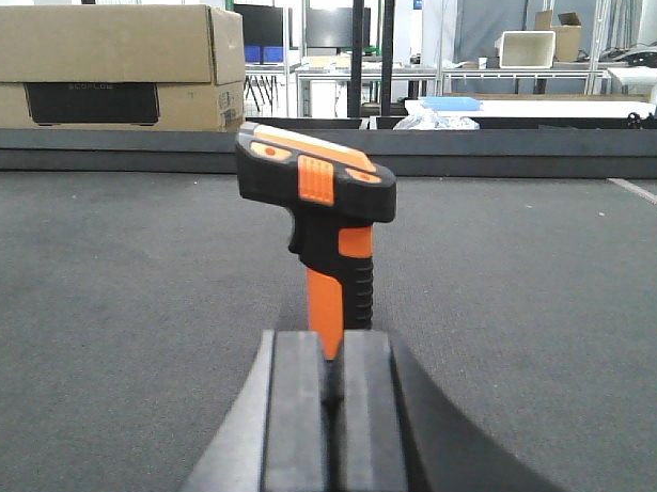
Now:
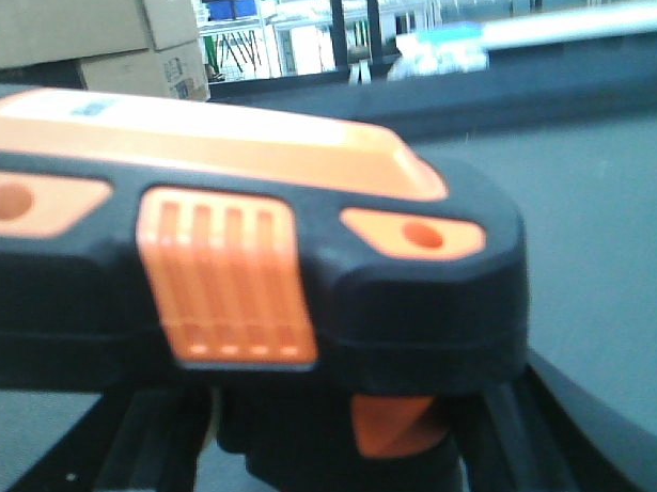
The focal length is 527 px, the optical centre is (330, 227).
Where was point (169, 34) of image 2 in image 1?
[226, 74]
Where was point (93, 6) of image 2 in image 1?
[176, 47]
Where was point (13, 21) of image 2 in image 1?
[114, 49]
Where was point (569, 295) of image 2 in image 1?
[477, 268]
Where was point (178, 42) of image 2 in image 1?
[231, 80]
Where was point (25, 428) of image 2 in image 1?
[138, 296]
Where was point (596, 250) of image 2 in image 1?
[503, 250]
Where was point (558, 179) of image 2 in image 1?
[496, 211]
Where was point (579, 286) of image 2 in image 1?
[485, 265]
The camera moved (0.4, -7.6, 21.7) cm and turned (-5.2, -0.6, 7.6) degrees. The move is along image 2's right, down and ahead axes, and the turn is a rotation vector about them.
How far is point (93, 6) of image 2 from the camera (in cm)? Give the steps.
Same point in image 1: (176, 47)
Lens distortion: small
With the camera's turn undone = (176, 47) rotated by (5.2, 0.6, -7.6) degrees = (150, 15)
Parallax in x = 150 - 93 = 57 px
Pixels from centre = 150 - 330 = -180 px
Depth = (focal length * move right - pixels from centre * move ahead) / parallax = (527 * 0.4 - (-180) * 21.7) / 57 = (210.8 - (-3906)) / 57 = 4116.8 / 57 = 72.2 cm
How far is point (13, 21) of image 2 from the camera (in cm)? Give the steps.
Same point in image 1: (114, 49)
Lens distortion: small
With the camera's turn undone = (114, 49) rotated by (5.2, 0.6, -7.6) degrees = (88, 26)
Parallax in x = 88 - 13 = 75 px
Pixels from centre = 88 - 330 = -242 px
Depth = (focal length * move right - pixels from centre * move ahead) / parallax = (527 * 0.4 - (-242) * 21.7) / 75 = (210.8 - (-5251.4)) / 75 = 5462.2 / 75 = 72.8 cm
